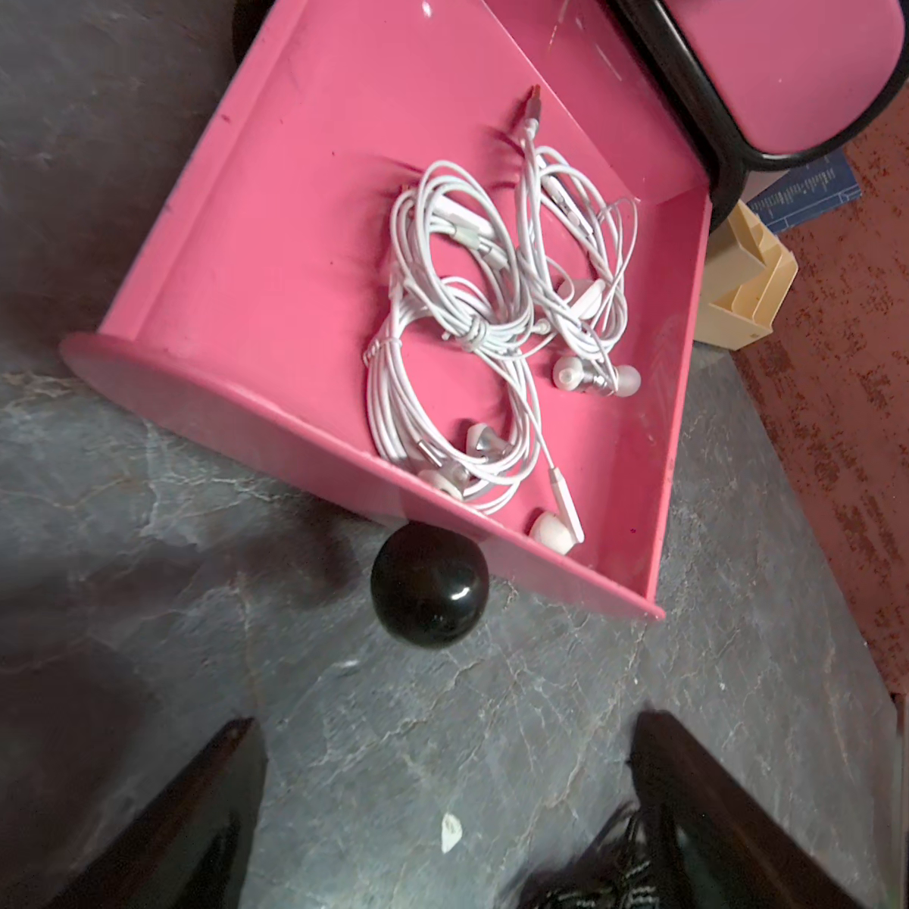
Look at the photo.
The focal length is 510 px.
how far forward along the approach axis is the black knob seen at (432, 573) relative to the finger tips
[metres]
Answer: 0.033 metres.
